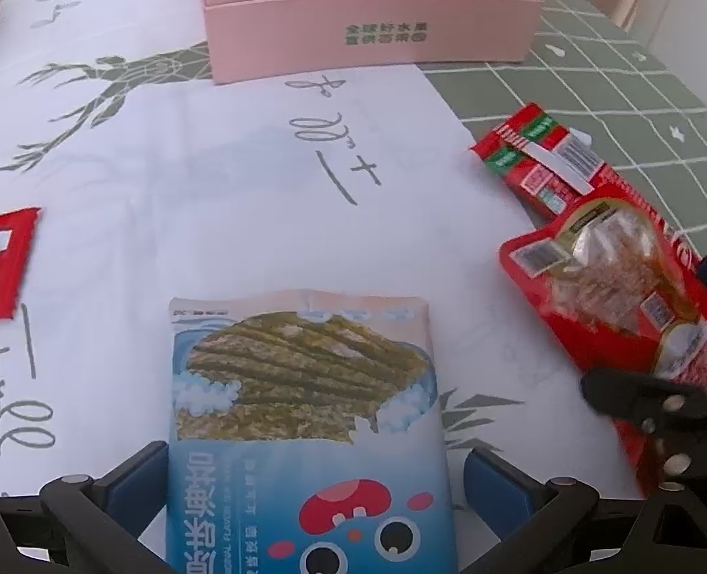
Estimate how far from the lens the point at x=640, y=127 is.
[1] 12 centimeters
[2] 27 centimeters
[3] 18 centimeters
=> [2] 27 centimeters
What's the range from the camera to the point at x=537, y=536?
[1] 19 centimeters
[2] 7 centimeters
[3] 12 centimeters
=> [2] 7 centimeters
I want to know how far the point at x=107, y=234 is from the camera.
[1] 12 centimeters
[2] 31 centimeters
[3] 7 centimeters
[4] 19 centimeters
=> [4] 19 centimeters
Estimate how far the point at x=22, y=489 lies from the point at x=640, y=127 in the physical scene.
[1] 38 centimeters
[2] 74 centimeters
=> [1] 38 centimeters
